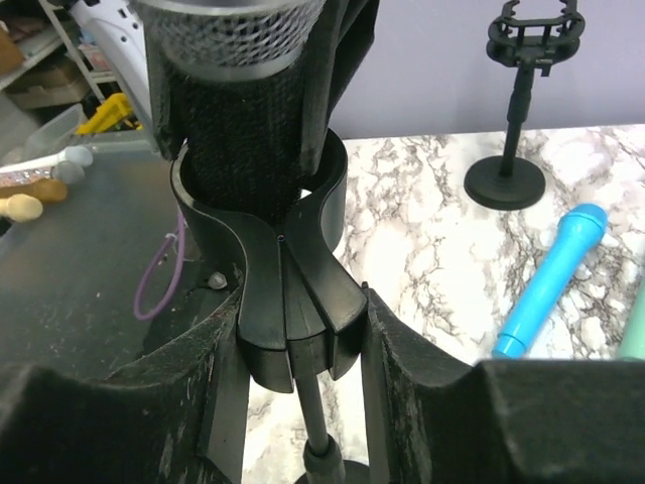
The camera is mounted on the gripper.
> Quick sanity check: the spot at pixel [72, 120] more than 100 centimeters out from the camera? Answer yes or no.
Yes
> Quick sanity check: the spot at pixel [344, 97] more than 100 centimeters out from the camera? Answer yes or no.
No
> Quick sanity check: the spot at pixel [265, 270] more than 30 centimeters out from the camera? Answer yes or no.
No
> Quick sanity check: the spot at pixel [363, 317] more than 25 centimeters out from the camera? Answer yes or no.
No
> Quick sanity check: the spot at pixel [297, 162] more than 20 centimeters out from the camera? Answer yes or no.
No
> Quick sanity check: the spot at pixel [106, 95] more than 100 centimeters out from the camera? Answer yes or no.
Yes
